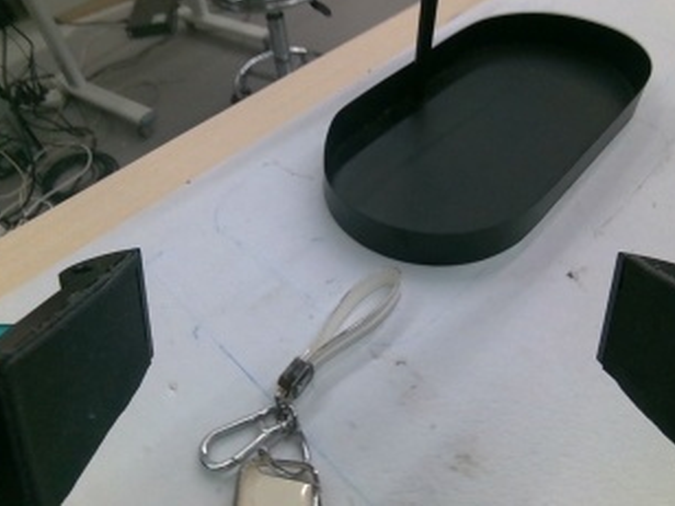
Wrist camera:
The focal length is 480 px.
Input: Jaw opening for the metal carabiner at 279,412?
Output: 1.7 cm
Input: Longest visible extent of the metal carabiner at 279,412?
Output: 4.9 cm
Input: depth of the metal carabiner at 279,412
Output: 23.2 cm
